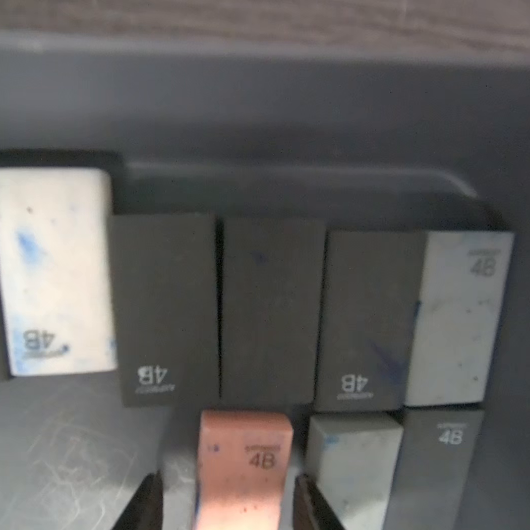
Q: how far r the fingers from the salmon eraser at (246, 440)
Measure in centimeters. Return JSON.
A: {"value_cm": 1.7}
